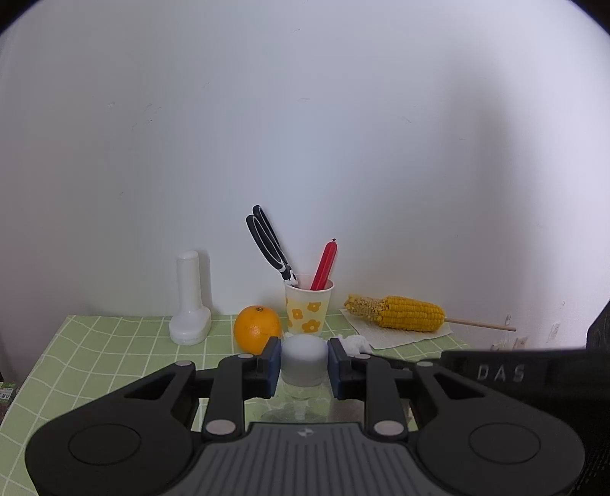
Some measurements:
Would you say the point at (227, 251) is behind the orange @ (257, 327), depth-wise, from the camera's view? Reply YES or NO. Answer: YES
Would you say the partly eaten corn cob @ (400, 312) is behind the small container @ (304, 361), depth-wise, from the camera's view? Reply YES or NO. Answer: YES
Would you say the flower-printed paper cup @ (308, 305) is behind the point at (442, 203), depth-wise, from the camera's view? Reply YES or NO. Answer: NO
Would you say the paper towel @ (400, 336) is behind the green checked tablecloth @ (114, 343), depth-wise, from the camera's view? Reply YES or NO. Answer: YES
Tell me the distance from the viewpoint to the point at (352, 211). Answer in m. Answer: approx. 0.496 m
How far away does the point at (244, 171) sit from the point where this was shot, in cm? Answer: approx. 43.0 cm
